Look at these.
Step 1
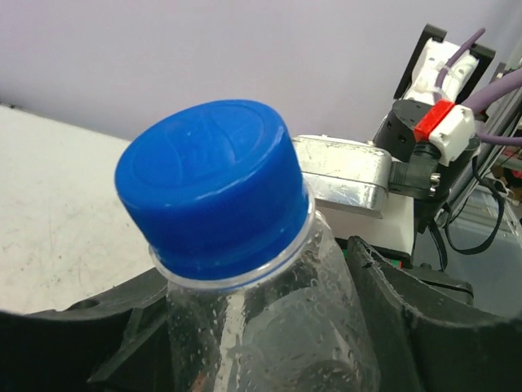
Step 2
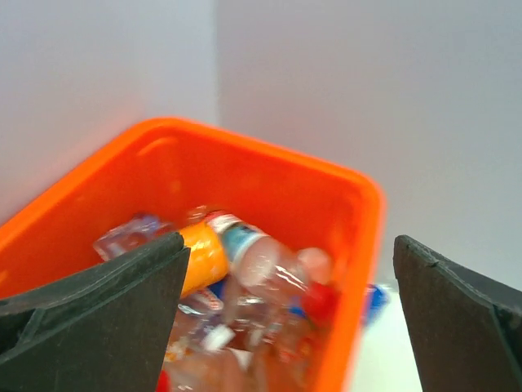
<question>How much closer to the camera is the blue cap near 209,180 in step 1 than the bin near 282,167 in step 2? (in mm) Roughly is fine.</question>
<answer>357 millimeters</answer>
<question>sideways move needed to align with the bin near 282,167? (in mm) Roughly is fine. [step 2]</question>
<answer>18 millimeters left</answer>
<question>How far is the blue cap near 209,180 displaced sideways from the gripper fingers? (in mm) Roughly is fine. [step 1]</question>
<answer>12 millimeters left</answer>
